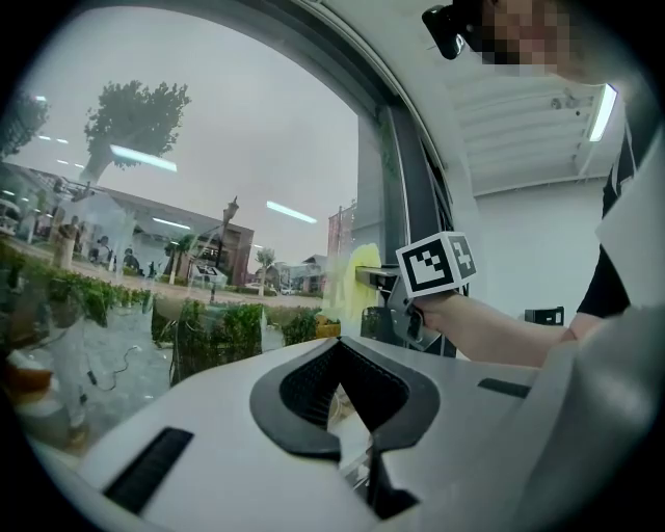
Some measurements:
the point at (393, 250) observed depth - 62 centimeters
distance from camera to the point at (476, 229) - 106 centimeters
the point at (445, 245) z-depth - 15 centimeters
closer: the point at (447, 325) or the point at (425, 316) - the point at (447, 325)
